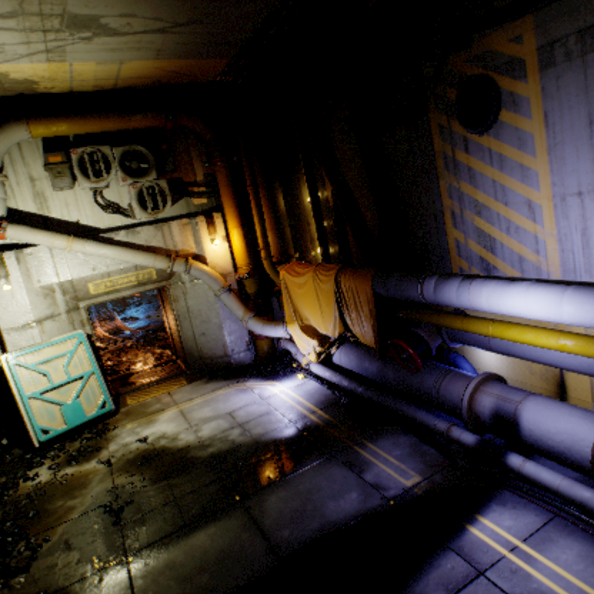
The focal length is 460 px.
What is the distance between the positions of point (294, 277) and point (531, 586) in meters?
7.56

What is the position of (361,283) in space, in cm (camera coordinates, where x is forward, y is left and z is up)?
(836, -122, 27)

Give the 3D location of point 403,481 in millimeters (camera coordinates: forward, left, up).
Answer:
(6119, -1441, -2454)

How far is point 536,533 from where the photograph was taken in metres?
4.77

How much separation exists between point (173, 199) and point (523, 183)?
27.4 ft

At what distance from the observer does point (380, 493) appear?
19.7 ft

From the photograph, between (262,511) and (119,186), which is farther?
(119,186)

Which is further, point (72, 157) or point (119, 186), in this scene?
point (119, 186)

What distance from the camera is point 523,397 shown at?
19.6ft

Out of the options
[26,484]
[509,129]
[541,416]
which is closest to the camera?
[541,416]

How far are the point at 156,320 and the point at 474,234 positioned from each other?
15791 mm

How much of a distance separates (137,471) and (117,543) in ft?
5.90

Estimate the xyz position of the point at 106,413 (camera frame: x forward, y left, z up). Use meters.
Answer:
(10.66, 4.20, -2.56)

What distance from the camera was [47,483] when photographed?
8418 mm

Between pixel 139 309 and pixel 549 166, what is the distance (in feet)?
71.9

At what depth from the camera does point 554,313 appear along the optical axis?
16.1 ft

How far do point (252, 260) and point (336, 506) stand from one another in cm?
718

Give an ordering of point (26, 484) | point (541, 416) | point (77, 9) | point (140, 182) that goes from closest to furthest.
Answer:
1. point (541, 416)
2. point (77, 9)
3. point (26, 484)
4. point (140, 182)

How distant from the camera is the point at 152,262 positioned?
35.9ft

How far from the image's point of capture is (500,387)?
635 centimetres

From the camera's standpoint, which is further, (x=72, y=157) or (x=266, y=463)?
(x=72, y=157)

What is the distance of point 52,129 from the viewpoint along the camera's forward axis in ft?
32.4

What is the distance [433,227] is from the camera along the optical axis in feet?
26.3
